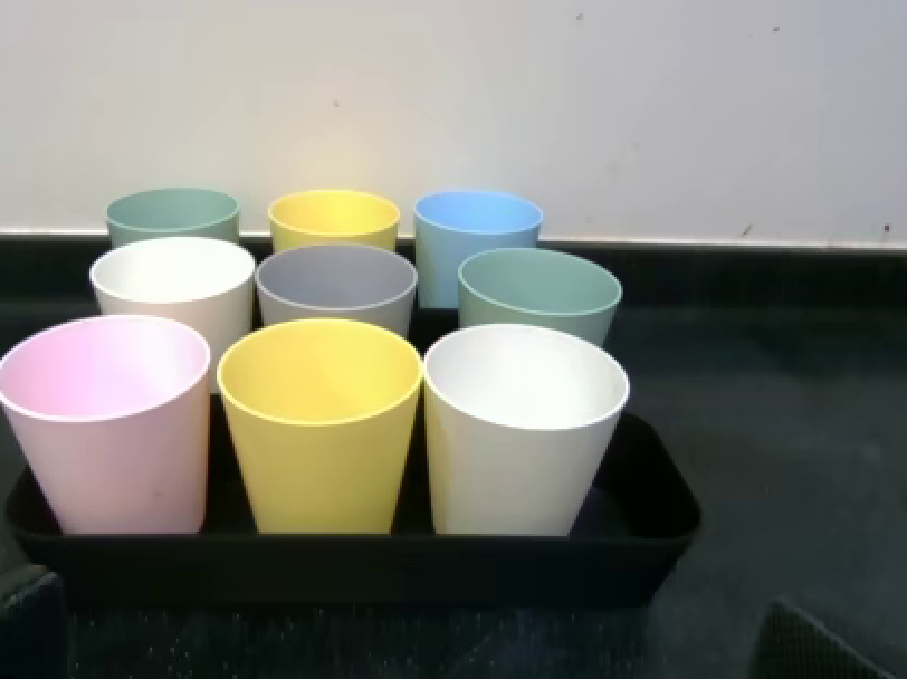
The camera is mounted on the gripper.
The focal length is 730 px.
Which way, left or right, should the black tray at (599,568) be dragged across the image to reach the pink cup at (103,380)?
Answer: Left.
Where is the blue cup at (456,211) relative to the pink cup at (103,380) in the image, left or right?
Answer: Right.
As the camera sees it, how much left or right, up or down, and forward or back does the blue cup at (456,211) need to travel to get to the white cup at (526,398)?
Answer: Right: 13 millimetres, down: 114 millimetres and back: 134 millimetres.
